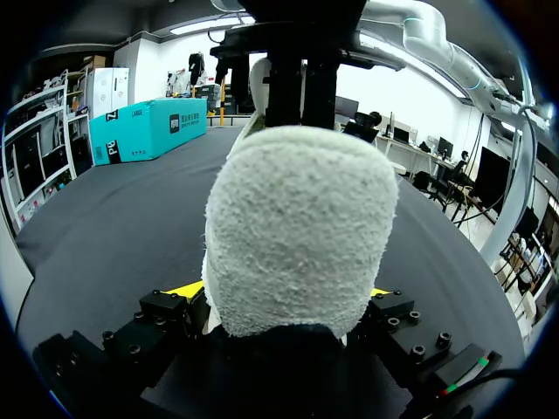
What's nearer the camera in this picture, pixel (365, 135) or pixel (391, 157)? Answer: pixel (365, 135)
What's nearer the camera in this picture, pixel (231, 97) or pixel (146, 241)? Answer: pixel (146, 241)
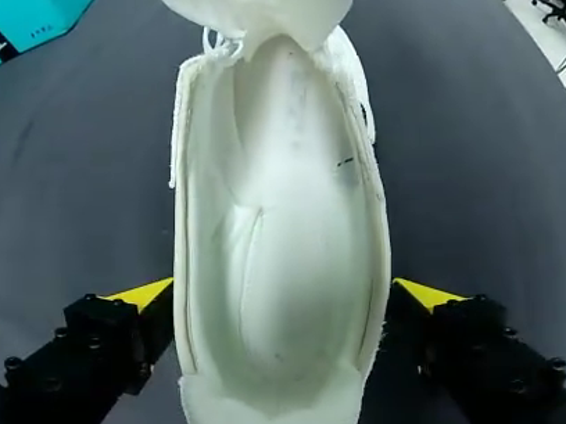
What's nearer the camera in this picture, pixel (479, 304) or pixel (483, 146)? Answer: pixel (479, 304)
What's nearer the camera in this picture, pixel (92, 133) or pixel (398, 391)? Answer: pixel (398, 391)
